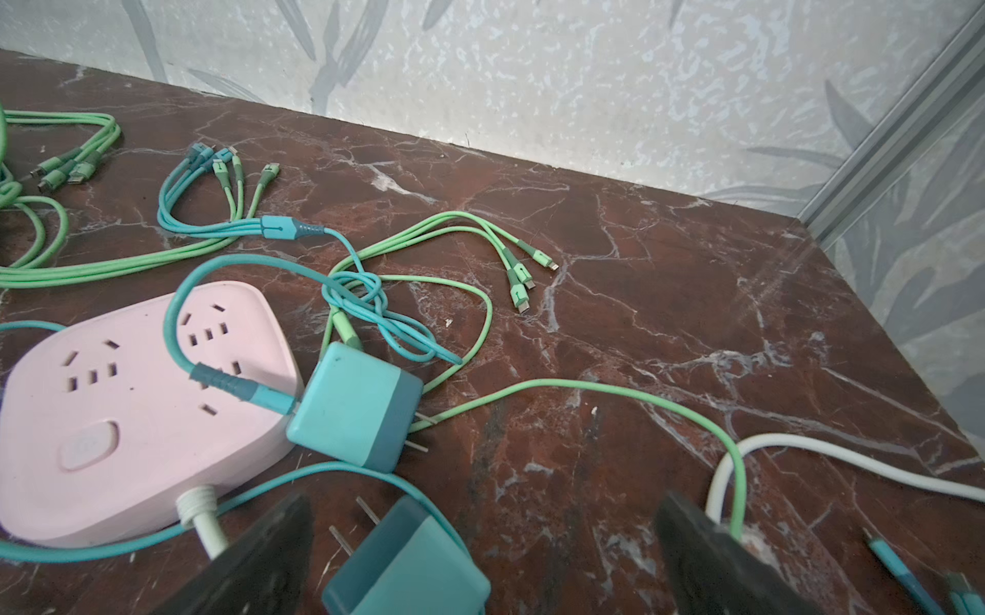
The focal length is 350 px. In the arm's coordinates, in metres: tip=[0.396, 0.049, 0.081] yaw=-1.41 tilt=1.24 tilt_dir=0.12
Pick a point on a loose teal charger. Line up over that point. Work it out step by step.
Loose teal charger: at (406, 569)
Going straight down, the gripper lands at: (461, 549)
Gap right in the image ≈ -0.019 m
Gap up in the image ≈ -0.005 m
Image right, in the arm's axes = (cos(yaw), sin(yaw)) = (cos(-1.41), sin(-1.41)) = (0.160, -0.987)
Image up, in the arm's axes = (-sin(yaw), cos(yaw)) = (0.987, 0.160)
Move = gap right * image right + gap up * image up = -0.019 * (0.160, -0.987) + (-0.005) * (0.987, 0.160) = (-0.008, 0.018) m
Goal = tip + move = (0.396, 0.049) + (-0.008, 0.018) = (0.388, 0.067) m
Length of the move = sqrt((-0.008)^2 + 0.018^2) = 0.01970 m
Already lined up (within 0.02 m)? 0.01970 < 0.02, so yes
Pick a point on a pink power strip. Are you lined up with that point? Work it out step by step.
Pink power strip: at (122, 415)
Going straight down, the gripper lands at: (461, 549)
Gap right in the image ≈ -0.137 m
Gap up in the image ≈ 0.041 m
Image right, in the arm's axes = (cos(yaw), sin(yaw)) = (cos(-1.41), sin(-1.41)) = (0.160, -0.987)
Image up, in the arm's axes = (-sin(yaw), cos(yaw)) = (0.987, 0.160)
Move = gap right * image right + gap up * image up = -0.137 * (0.160, -0.987) + 0.041 * (0.987, 0.160) = (0.019, 0.142) m
Goal = tip + move = (0.396, 0.049) + (0.019, 0.142) = (0.415, 0.191) m
Length of the move = sqrt(0.019^2 + 0.142^2) = 0.143 m
Lined up (within 0.02 m)? 0.143 >= 0.02, so no
